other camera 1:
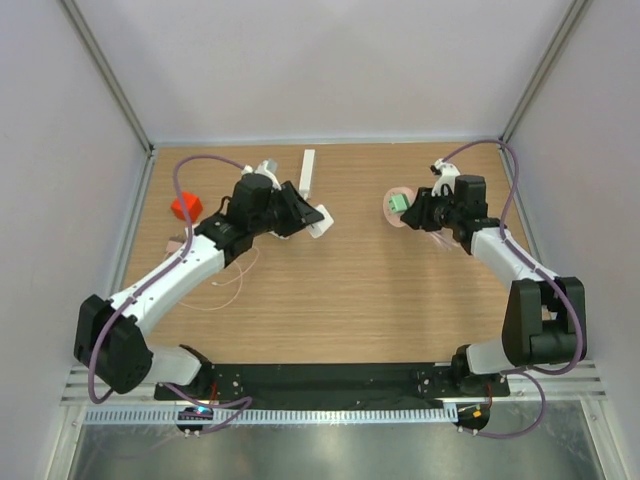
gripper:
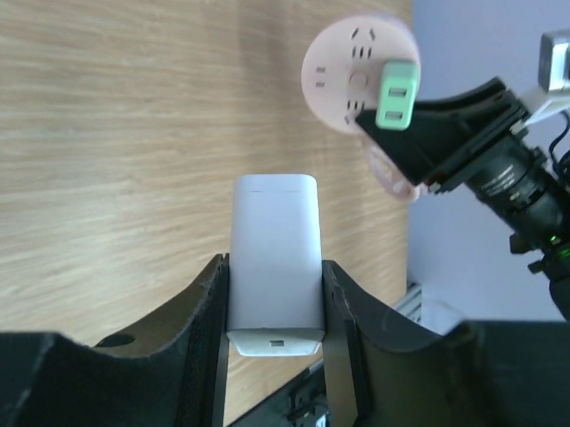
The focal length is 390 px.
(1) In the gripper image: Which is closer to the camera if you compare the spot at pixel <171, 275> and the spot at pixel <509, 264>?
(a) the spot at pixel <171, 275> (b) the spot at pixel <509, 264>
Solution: (a) the spot at pixel <171, 275>
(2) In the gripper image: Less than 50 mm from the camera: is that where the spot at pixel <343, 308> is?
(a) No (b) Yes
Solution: (a) No
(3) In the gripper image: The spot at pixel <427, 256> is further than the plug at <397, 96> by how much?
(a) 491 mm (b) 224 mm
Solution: (a) 491 mm
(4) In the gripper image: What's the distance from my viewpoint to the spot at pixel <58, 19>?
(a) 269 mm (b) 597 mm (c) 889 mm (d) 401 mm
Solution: (a) 269 mm
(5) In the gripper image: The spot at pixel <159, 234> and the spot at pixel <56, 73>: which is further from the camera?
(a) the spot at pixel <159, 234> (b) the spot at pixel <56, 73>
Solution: (a) the spot at pixel <159, 234>
